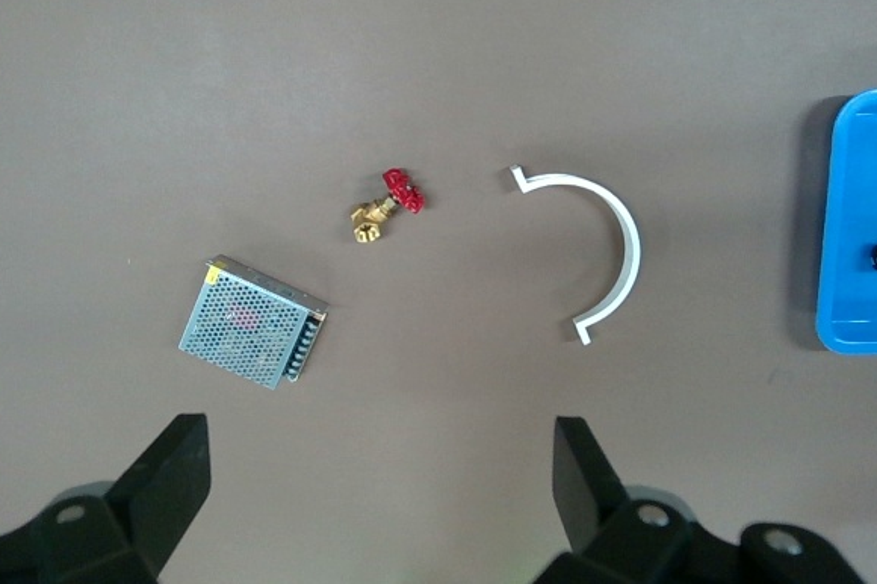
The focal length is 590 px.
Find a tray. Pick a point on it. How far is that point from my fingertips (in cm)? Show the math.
Where the fingertips would meet: pixel (380, 448), depth ~ 16.4 cm
Tray: pixel (852, 330), depth ~ 60.2 cm
Ahead = object depth - fingertip depth = 60.2 - 16.4 = 43.8 cm
Right of the fingertips ~ 46.1 cm
Down from the fingertips ~ 4.5 cm
Straight-line distance = sqrt(ahead**2 + right**2 + down**2) = sqrt(43.8**2 + 46.1**2 + 4.5**2) = 63.7 cm
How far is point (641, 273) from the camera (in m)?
0.613
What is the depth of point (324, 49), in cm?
58.1
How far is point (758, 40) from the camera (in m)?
0.568
